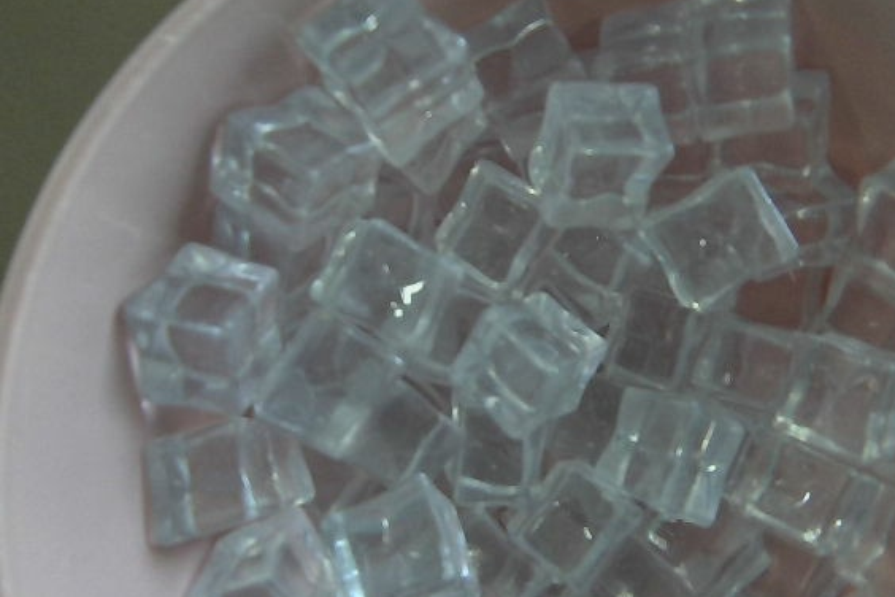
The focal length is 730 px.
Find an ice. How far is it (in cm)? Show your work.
Position in the image: (216, 478)
Opposite edges: (148, 495), (302, 456)
Size in the image = √((302 - 148)² + (495 - 456)²) = 159 px
Real size ≈ 3.0 cm
Distance = focal length · real size / size in the image = 730 · 3.0 / 159 = 13.8 cm
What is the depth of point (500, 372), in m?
0.162
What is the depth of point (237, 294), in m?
0.137
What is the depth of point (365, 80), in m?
0.138
